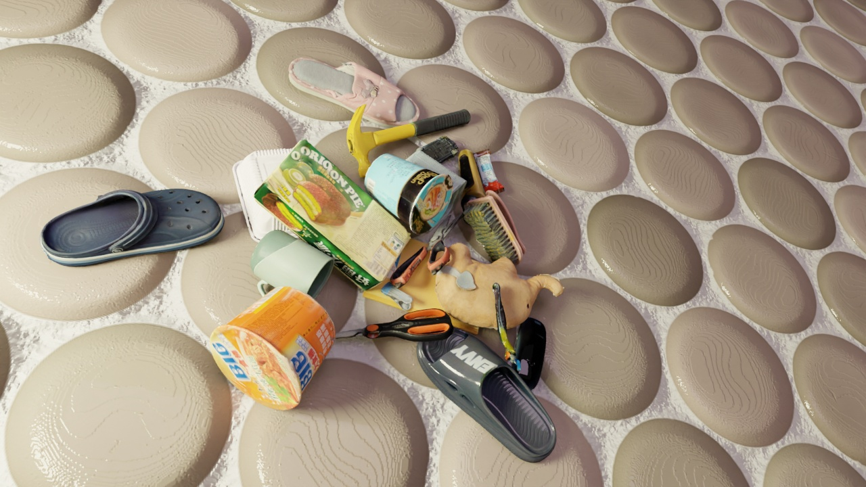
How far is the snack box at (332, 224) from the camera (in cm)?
99.6
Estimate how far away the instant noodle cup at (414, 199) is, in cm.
103.5
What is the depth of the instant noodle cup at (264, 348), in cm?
86.6
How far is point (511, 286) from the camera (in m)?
1.006
